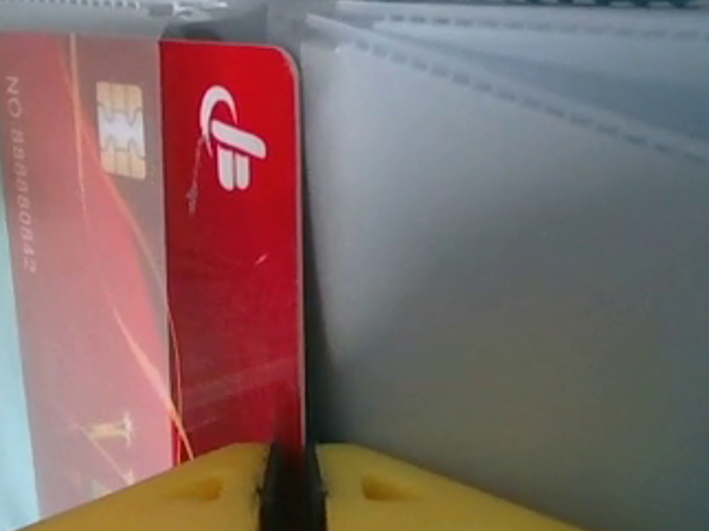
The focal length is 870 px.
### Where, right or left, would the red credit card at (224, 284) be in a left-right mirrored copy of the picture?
right

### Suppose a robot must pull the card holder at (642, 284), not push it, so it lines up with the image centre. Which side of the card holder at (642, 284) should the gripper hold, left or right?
left

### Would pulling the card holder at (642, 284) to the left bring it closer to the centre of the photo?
yes

